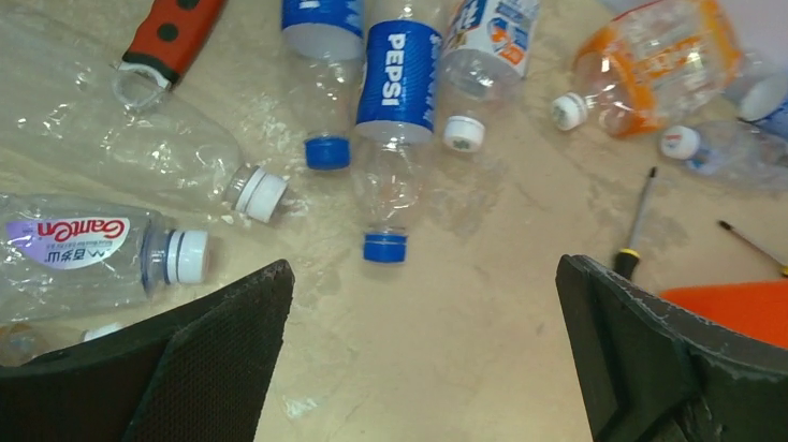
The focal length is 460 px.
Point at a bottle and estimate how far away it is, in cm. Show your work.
Location: (496, 15)
Endpoints: (447, 31), (531, 49)
Apparent span = √((531 − 447)² + (49 − 31)²) = 86 px
Actual span ≈ 6.8 cm
Distance from the camera = focal length × actual span ÷ apparent span = 460 × 6.8 ÷ 86 = 36.4 cm
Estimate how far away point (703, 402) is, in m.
0.07
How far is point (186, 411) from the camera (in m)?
0.08
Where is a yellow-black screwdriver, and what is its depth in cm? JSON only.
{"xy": [626, 260], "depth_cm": 41.2}
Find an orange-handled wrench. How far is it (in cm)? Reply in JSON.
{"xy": [174, 31], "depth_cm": 31.2}
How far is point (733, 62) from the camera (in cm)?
43.5
